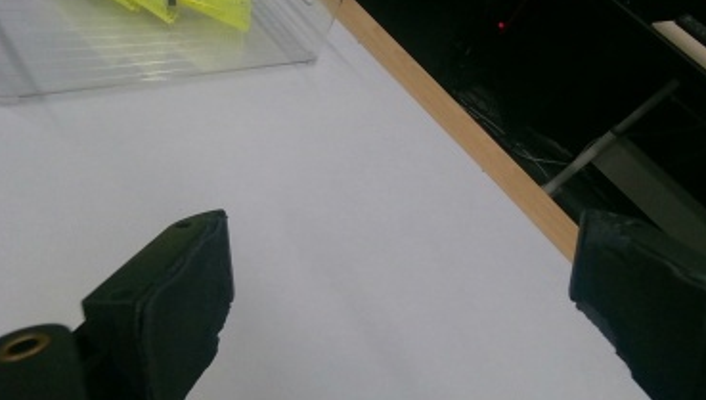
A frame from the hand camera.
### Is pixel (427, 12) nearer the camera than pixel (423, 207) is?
no

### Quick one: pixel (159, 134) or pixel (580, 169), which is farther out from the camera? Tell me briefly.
Looks like pixel (580, 169).

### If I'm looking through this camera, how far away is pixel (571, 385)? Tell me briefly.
About 290 millimetres.

